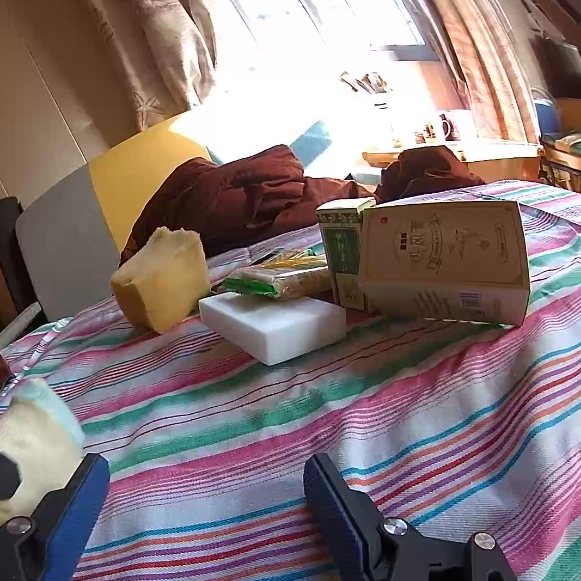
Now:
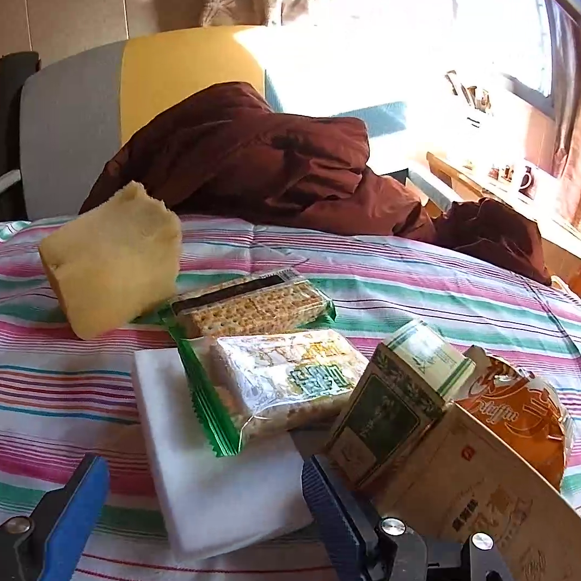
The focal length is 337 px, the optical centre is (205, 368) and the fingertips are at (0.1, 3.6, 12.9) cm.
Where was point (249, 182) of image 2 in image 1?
[230, 218]
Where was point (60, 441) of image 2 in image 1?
[165, 375]
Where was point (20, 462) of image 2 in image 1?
[140, 395]
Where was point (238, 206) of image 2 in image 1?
[230, 242]
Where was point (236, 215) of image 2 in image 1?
[231, 248]
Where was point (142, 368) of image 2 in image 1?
[209, 302]
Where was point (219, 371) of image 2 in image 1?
[252, 276]
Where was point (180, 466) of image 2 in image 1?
[248, 318]
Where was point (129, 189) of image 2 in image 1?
[157, 233]
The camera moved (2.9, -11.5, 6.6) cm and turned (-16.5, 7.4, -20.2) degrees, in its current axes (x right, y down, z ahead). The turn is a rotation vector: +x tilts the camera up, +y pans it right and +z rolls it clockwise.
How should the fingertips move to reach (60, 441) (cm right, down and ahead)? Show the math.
Same point in image 1: (165, 375)
Lens distortion: noticeable, but triangulation still works here
With the camera's turn undone = (165, 375) rotated by (16.5, -7.4, 20.2) degrees = (136, 253)
Shift in y = 253 - 441 = -188 px
Pixels from centre = 253 - 368 = -115 px
Depth = (focal length · move down - pixels from centre · move ahead) / shift = (337 · (-11.5) - (-115) · 6.6) / (-188) = (-3875.5 - (-759)) / (-188) = -3116.5 / (-188) = 16.6 cm
Right of the camera ≈ -7.8 cm
Down from the camera ≈ 4.0 cm
From the fingertips = (right, down, depth) - fingertips = (-7.8, 4.0, 16.6) - (0.1, 3.6, 12.9) = (-7.9, 0.4, 3.7) cm
Between the fingers? no
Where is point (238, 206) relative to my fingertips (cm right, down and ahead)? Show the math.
Same point in image 1: (230, 242)
Lens distortion: noticeable, but triangulation still works here
With the camera's turn undone = (230, 242) rotated by (16.5, -7.4, 20.2) degrees = (255, 131)
Shift in y = 131 - 206 = -75 px
Pixels from centre = 131 - 368 = -237 px
Depth = (focal length · move down - pixels from centre · move ahead) / shift = (337 · (-11.5) - (-237) · 6.6) / (-75) = (-3875.5 - (-1564.2)) / (-75) = -2311.3 / (-75) = 30.8 cm
Right of the camera ≈ 3.3 cm
Down from the camera ≈ -16.2 cm
From the fingertips = (right, down, depth) - fingertips = (3.3, -16.2, 30.8) - (0.1, 3.6, 12.9) = (3.2, -19.8, 17.9) cm
Between the fingers? no
